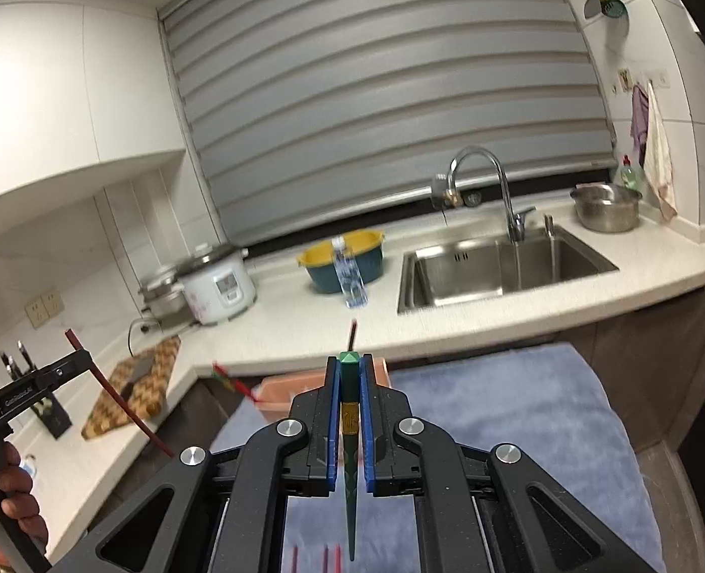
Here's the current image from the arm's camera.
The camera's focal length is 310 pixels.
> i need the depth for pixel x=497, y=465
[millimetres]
57 millimetres
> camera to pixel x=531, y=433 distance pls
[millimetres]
354 millimetres
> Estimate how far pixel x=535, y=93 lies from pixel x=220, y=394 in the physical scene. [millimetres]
1461 millimetres
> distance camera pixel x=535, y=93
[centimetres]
82.8 centimetres
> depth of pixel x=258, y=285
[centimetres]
125.6 centimetres
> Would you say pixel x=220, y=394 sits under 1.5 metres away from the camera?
Yes
